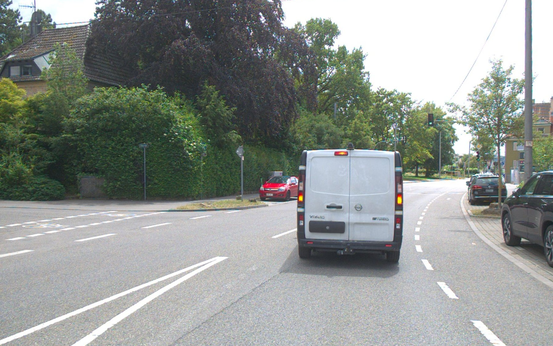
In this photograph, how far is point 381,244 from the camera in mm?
8194

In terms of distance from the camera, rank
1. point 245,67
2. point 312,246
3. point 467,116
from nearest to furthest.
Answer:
point 312,246 < point 467,116 < point 245,67

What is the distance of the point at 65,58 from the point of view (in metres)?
33.9

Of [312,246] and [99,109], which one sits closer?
[312,246]

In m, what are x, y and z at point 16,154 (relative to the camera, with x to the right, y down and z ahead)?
(-12.62, -0.86, 24.15)

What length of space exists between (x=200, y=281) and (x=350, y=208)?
2800 millimetres

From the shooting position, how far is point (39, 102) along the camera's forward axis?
2869 cm

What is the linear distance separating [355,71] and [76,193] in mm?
38793

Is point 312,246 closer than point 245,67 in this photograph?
Yes

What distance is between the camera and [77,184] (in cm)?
2593

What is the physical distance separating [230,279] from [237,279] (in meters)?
0.11

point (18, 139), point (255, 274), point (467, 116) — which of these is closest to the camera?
point (255, 274)

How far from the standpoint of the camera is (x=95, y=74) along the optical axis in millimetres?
33048

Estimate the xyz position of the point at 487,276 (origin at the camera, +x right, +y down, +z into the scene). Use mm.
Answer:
(3305, 1543, 7806)

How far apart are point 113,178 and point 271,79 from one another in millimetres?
12411

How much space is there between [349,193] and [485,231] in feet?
24.2

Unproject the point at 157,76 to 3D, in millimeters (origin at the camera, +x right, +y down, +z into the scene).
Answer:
(-7791, -5982, 32527)

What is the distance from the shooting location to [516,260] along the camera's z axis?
9.25 meters

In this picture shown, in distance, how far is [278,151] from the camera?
139 ft

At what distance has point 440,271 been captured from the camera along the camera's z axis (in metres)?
8.21

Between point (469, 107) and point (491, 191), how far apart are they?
5673 millimetres

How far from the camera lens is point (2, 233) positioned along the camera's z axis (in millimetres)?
13816

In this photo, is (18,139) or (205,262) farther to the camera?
(18,139)
